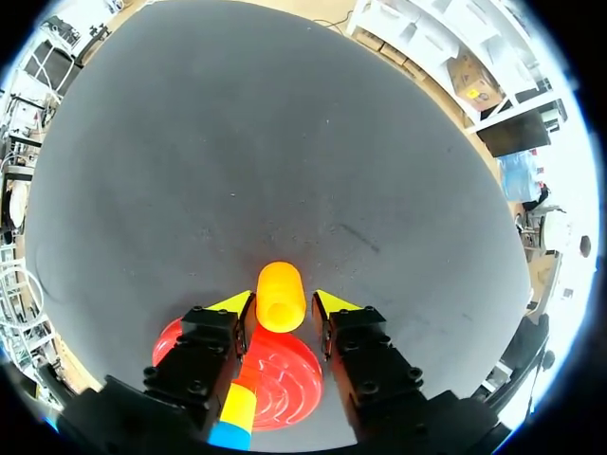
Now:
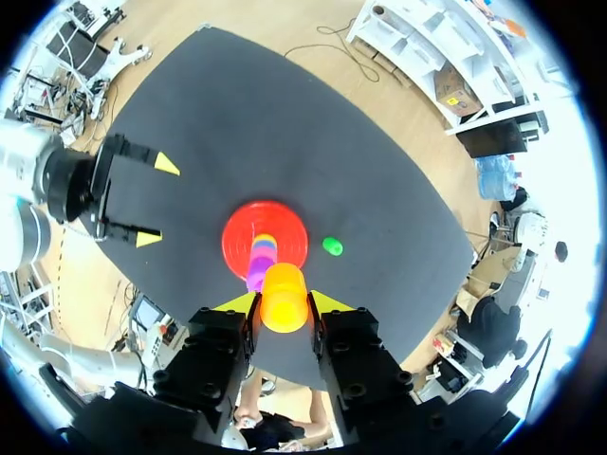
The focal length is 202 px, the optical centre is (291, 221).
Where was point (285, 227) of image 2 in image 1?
[265, 374]
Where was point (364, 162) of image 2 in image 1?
[439, 196]
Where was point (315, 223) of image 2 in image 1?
hidden
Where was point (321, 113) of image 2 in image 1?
[337, 82]
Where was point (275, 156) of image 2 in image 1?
[224, 202]
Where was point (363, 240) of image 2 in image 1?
[423, 347]
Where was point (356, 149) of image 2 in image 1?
[422, 165]
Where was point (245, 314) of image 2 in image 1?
on the gripper
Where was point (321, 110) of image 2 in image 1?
[336, 76]
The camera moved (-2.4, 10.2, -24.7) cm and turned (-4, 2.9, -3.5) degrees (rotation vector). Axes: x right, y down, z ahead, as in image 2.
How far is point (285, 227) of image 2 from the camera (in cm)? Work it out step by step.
In image 1: (265, 374)
Lens distortion: too large to triangulate
Depth ≈ 38.0 cm
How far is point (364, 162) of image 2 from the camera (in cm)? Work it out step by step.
In image 1: (439, 196)
Lens distortion: too large to triangulate
Depth ≈ 40.5 cm
